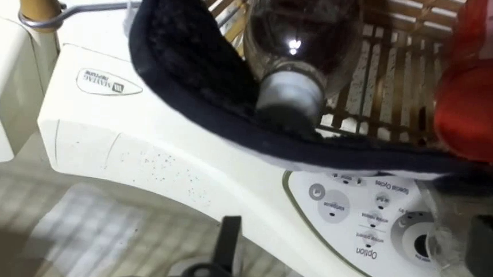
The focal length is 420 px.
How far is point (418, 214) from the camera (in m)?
0.476
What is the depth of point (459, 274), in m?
0.350
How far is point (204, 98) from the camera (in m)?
0.139
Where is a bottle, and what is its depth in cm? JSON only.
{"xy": [305, 22], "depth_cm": 20.2}
